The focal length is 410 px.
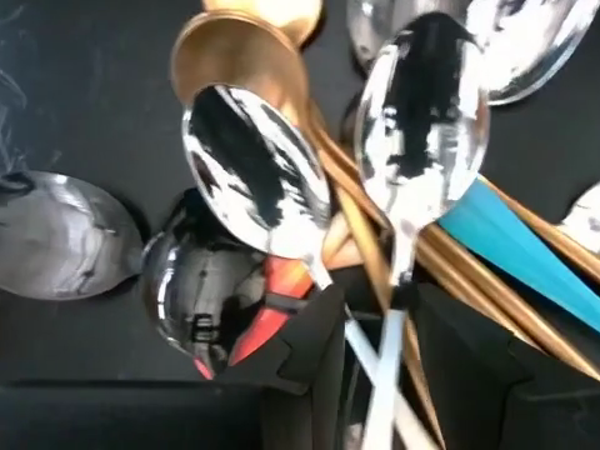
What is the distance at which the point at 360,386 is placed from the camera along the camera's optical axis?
0.375ft

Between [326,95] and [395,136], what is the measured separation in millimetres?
48

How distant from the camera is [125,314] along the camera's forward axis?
13.0cm

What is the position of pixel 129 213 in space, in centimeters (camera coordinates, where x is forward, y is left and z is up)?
(13.6, 5.4, 0.4)

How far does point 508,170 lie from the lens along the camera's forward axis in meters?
0.121

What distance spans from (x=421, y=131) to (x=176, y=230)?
0.251 feet

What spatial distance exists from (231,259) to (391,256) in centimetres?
4.6

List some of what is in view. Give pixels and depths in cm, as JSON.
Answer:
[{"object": "silver spoon", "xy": [423, 113], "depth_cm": 9.1}, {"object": "light-blue handle", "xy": [538, 255], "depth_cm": 10.5}, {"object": "orange handle", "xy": [265, 316], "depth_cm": 11.5}]

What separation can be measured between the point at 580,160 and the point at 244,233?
105 mm

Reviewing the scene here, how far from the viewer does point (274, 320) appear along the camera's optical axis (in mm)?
114

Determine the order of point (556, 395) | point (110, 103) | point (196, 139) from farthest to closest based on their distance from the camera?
point (110, 103) → point (196, 139) → point (556, 395)

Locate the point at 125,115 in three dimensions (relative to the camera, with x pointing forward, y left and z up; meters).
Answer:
(0.142, 0.058, 0.037)

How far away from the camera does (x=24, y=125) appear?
0.147 meters

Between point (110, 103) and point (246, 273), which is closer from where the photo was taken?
point (246, 273)

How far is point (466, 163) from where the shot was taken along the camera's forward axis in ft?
0.303

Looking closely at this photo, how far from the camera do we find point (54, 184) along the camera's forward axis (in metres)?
0.122

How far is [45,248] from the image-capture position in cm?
11.8

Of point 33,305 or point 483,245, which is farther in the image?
point 33,305
